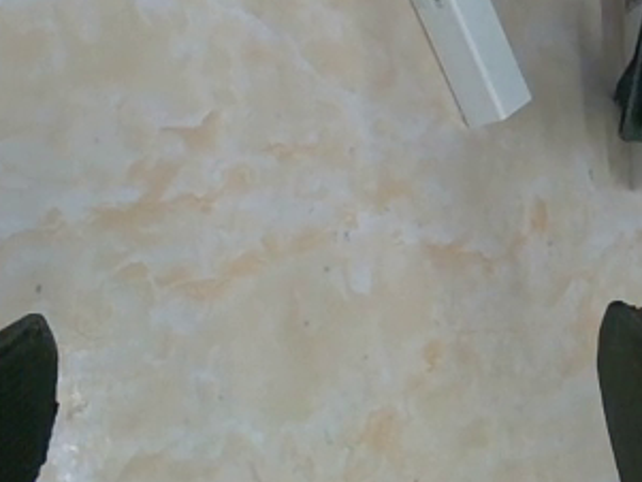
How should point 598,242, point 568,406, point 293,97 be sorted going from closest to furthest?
point 293,97
point 568,406
point 598,242

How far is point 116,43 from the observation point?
351 mm

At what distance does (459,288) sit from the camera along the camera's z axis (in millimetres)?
454

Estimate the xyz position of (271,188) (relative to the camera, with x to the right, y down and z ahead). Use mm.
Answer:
(-21, -22, 389)

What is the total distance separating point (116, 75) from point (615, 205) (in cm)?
32.3

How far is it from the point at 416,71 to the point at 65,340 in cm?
22.0

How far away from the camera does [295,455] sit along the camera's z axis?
38.3 centimetres

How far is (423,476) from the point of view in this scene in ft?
1.396

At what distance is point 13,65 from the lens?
0.324 m

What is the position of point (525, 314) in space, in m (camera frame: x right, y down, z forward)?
(0.107, 0.038, 0.483)

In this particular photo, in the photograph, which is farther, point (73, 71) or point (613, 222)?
point (613, 222)

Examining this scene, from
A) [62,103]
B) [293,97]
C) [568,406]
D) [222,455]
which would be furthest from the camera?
[568,406]

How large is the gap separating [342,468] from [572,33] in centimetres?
29.6

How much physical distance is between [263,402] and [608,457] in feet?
0.779

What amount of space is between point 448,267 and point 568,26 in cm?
18.3

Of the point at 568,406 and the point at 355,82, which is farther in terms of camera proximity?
the point at 568,406

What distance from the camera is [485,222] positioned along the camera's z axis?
47.1 cm

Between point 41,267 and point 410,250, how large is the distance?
0.179 m

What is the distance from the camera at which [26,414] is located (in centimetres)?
13.0

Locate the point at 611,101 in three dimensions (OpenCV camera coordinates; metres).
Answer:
(0.177, -0.085, 0.556)

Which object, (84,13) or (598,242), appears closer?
(84,13)

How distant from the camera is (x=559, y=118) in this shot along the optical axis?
0.520 meters

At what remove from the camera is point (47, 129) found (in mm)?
330
